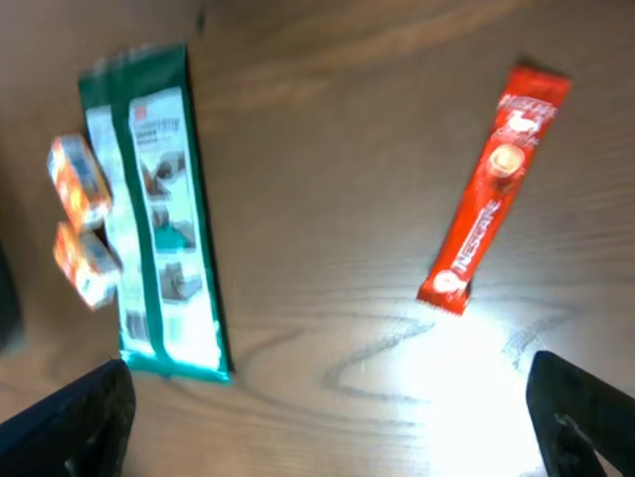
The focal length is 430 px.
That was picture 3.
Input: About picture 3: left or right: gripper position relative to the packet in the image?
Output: left
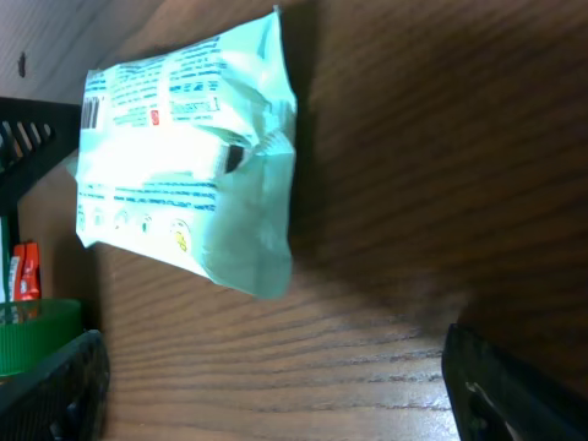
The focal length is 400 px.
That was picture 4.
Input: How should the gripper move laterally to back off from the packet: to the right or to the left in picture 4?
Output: right
